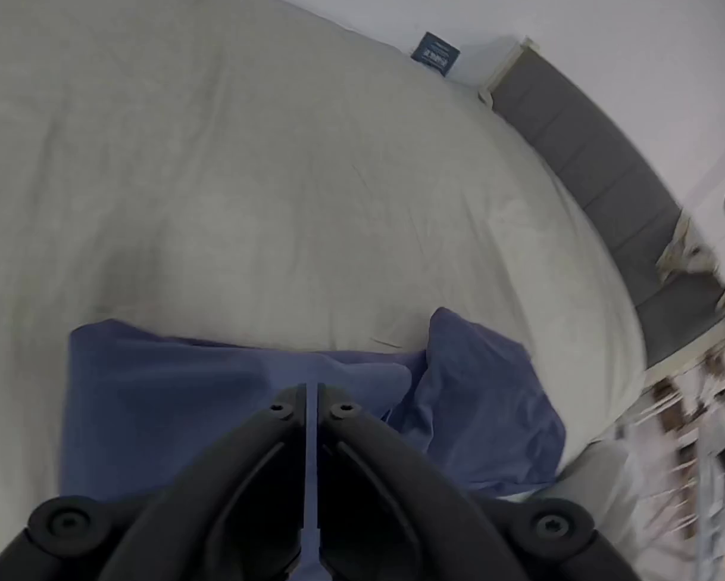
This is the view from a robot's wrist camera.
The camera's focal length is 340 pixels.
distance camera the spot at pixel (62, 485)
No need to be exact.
roughly 12 centimetres
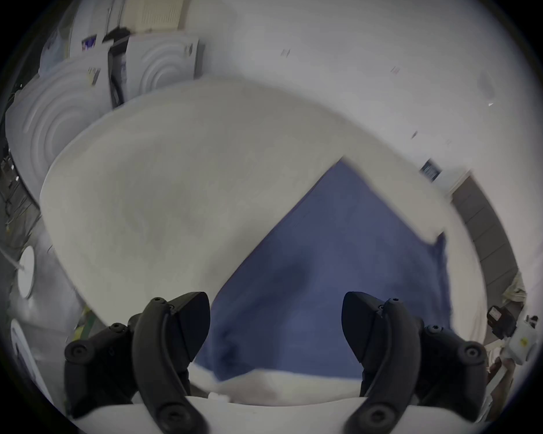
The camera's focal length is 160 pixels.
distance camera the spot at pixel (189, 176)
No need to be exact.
roughly 26 centimetres
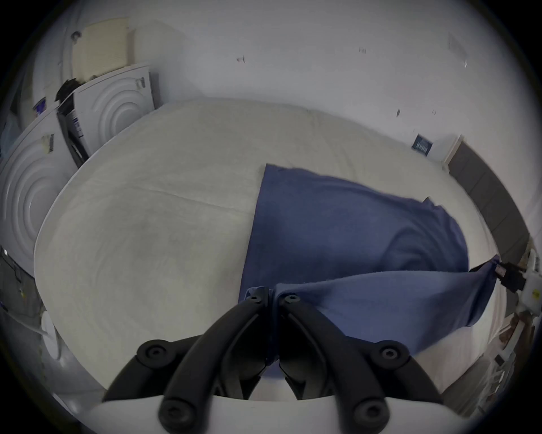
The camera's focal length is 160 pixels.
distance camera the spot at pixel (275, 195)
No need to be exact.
roughly 27 centimetres
